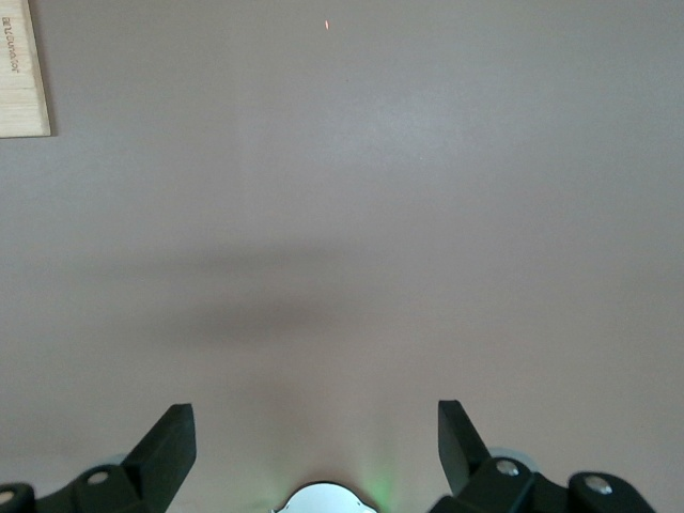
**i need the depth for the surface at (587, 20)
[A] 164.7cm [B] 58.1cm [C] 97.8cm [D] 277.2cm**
[B] 58.1cm

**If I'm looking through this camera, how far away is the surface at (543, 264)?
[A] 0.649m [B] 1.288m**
[A] 0.649m

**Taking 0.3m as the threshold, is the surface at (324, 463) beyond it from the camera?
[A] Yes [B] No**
[A] Yes

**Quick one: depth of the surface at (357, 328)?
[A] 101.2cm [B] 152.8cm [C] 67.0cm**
[C] 67.0cm

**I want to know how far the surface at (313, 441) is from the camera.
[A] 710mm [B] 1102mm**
[A] 710mm

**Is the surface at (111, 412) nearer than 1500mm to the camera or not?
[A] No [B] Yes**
[B] Yes

